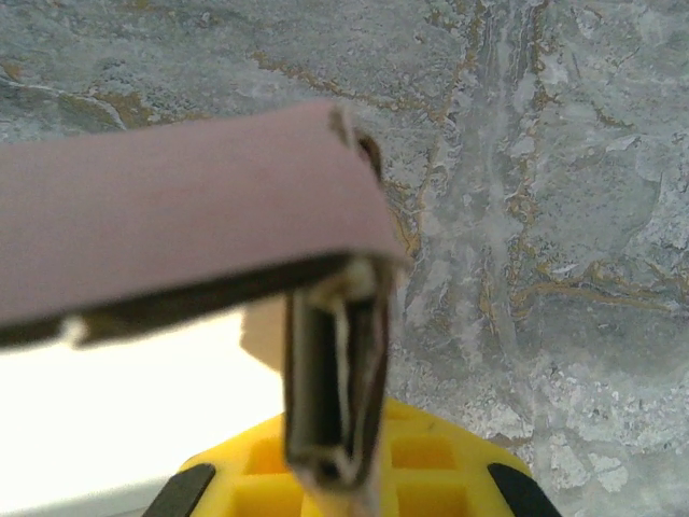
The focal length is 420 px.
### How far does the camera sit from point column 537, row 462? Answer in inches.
Roughly 5.9 in.

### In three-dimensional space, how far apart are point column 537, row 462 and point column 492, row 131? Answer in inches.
Roughly 4.9 in.

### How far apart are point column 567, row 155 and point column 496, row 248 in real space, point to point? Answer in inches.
Roughly 1.9 in.

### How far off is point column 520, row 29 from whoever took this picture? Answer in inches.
Roughly 6.7 in.

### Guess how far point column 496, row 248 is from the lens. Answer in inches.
Roughly 6.2 in.

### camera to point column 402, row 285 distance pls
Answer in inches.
Roughly 5.9 in.

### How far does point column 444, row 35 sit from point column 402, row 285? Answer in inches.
Roughly 4.0 in.

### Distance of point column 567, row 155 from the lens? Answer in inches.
Roughly 6.5 in.

